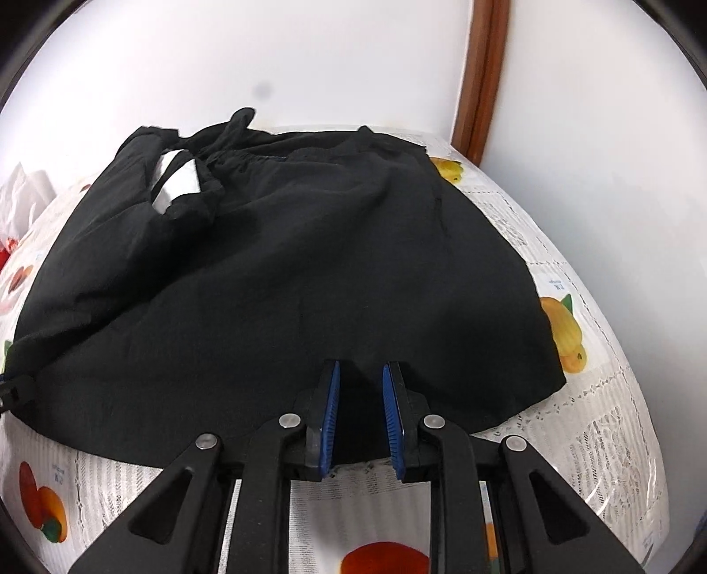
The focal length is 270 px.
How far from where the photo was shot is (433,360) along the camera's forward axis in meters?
0.134

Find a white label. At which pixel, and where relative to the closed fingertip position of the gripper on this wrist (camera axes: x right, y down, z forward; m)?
(175,183), offset (-0.124, -0.113, 0.012)

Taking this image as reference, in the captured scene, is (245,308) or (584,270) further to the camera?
(584,270)

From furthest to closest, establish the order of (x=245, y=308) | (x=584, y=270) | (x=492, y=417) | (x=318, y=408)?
1. (x=584, y=270)
2. (x=245, y=308)
3. (x=492, y=417)
4. (x=318, y=408)

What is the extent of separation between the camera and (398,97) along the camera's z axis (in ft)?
1.277

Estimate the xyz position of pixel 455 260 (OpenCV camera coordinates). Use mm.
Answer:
(67, -25, 175)

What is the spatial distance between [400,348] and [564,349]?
0.115 m

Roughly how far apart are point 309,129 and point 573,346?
18.52 inches

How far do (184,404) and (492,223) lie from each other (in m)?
0.276

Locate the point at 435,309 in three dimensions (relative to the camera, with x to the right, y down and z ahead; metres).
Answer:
(0.044, 0.007, 0.150)

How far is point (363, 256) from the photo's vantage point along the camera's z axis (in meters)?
0.171

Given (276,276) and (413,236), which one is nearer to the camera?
(276,276)

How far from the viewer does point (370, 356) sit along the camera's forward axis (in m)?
0.134

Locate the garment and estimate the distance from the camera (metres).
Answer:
(287,287), 0.151 metres

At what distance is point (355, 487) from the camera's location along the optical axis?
95 millimetres

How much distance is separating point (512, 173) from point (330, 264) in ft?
1.285

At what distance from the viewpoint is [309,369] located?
5.04 inches

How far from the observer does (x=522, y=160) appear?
1.103ft

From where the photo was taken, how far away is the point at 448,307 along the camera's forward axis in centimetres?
14.9
